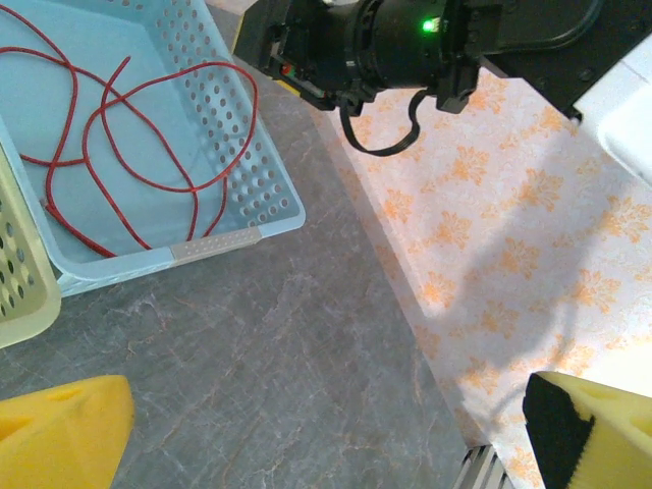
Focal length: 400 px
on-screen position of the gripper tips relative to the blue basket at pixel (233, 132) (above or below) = below
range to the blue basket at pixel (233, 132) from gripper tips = 34.2 centimetres
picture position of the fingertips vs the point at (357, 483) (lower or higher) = higher
